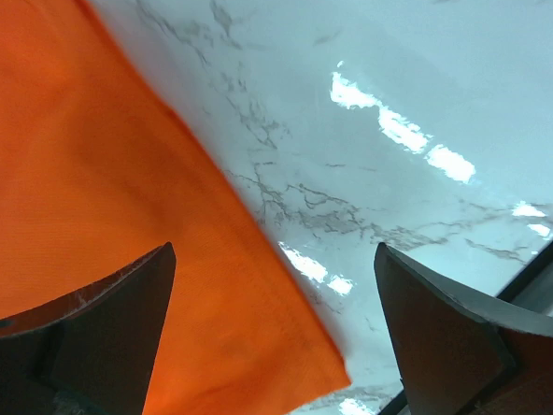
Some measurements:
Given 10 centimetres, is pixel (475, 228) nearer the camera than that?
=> nope
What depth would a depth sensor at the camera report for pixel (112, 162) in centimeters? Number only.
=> 15.4
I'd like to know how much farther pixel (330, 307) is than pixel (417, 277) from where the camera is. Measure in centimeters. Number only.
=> 7.4
